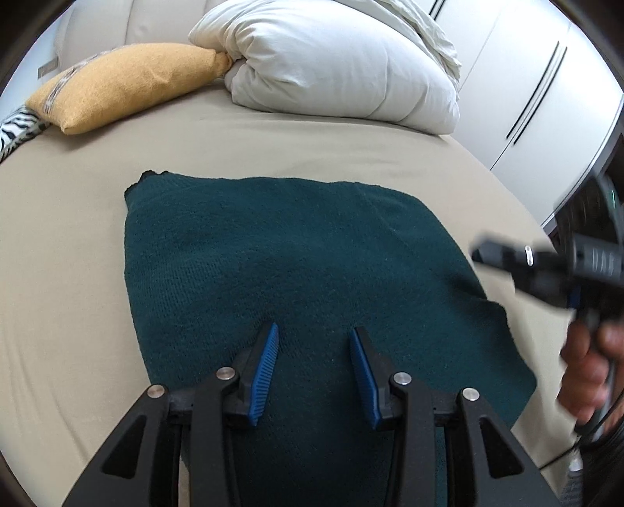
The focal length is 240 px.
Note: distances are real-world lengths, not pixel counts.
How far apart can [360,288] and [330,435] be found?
0.270ft

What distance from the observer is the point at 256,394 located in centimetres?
6.9

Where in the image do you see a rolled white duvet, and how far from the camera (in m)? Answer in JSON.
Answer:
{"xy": [335, 66], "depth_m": 0.247}

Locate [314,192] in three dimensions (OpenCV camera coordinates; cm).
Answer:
(0.2, -5.8, 17.9)

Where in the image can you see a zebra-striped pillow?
(18,129)

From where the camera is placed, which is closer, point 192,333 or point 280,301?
point 192,333

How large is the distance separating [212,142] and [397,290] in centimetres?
23.8

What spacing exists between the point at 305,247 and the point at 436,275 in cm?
10.3

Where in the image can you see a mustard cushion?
(129, 84)

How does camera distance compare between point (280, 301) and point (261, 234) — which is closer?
point (280, 301)

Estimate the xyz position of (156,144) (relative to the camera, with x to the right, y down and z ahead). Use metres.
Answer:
(-0.172, -0.135, 0.196)

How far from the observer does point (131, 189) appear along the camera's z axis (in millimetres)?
140

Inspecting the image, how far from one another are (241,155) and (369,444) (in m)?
0.26

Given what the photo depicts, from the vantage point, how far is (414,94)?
1.099ft

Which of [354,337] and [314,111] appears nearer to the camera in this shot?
[354,337]

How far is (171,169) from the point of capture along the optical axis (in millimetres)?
179

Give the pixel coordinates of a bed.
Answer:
[78,242]

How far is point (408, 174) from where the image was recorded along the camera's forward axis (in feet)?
1.01

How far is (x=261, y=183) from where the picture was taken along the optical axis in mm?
167

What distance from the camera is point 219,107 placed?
295 millimetres

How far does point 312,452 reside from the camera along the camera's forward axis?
0.08 m
